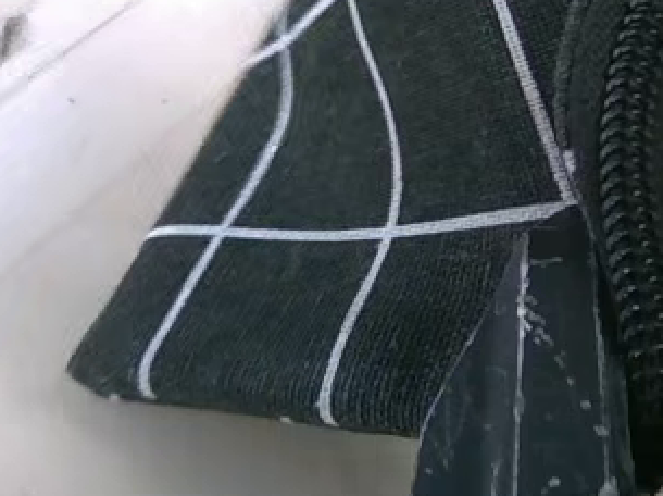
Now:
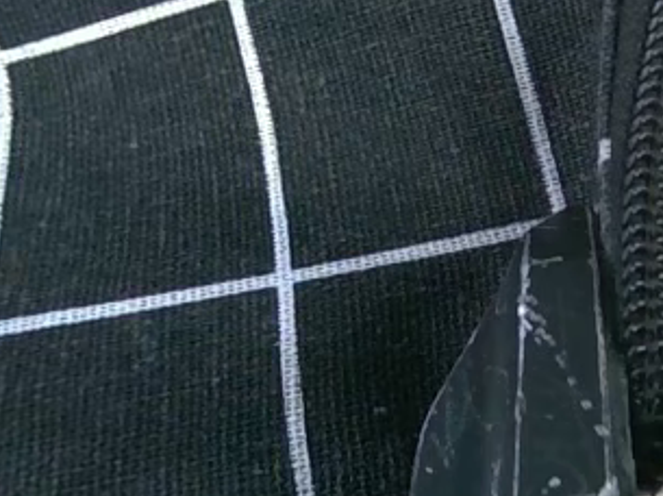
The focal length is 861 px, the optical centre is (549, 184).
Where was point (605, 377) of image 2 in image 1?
on the gripper
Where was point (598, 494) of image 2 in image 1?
on the gripper
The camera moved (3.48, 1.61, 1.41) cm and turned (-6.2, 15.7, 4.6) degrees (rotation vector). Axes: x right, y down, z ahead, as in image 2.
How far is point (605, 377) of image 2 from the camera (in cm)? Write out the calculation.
In image 1: it moves with the camera, so can't triangulate
Depth ≈ 6.4 cm
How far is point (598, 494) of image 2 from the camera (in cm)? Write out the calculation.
In image 1: it moves with the camera, so can't triangulate
Depth ≈ 5.7 cm
